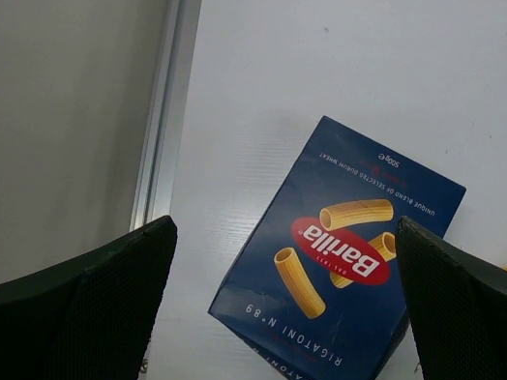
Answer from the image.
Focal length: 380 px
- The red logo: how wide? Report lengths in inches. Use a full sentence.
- For the red logo, the width is 1.4 inches.
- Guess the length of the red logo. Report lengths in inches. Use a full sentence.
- The maximum extent of the red logo is roughly 3.5 inches.
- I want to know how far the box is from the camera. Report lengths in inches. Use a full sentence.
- The camera sees the box at a depth of 11.9 inches.
